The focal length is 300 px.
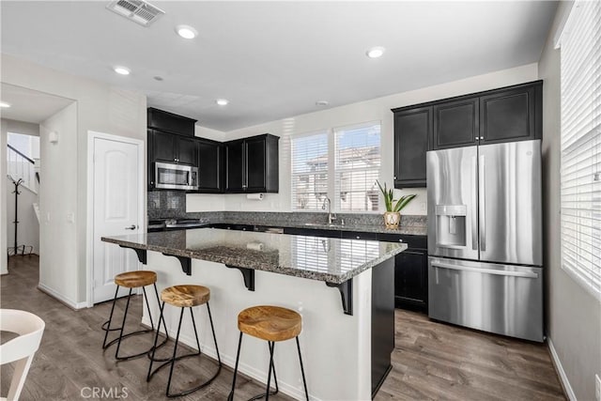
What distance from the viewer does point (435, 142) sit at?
3.33 m

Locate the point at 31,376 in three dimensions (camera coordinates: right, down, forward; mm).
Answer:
(-1897, 1238, 2082)

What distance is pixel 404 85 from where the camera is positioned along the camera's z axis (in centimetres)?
370

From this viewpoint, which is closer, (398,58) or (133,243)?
(133,243)

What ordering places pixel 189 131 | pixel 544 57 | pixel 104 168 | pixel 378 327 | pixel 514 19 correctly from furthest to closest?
pixel 189 131
pixel 104 168
pixel 544 57
pixel 514 19
pixel 378 327

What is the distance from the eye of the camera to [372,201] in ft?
13.9

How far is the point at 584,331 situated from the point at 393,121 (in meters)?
2.77

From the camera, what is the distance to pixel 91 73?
3340 millimetres

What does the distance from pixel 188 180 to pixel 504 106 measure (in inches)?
171

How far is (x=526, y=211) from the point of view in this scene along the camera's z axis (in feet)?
8.53

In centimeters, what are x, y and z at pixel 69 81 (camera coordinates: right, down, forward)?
(-261, -135, 334)

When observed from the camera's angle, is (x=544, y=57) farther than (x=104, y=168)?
No

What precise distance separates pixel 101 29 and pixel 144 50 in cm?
38

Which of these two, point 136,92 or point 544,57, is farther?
point 136,92

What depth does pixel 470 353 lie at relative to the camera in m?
2.42

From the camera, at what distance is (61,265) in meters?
3.72

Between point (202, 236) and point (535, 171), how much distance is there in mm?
2936

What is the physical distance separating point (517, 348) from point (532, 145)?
1.76 metres

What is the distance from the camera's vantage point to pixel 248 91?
12.8ft

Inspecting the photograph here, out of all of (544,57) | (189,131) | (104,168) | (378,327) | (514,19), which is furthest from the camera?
(189,131)

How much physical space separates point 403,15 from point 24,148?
359 inches

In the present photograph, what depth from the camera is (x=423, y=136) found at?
3.44 meters

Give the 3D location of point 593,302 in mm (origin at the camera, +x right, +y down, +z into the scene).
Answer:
(1502, 524, 1511)
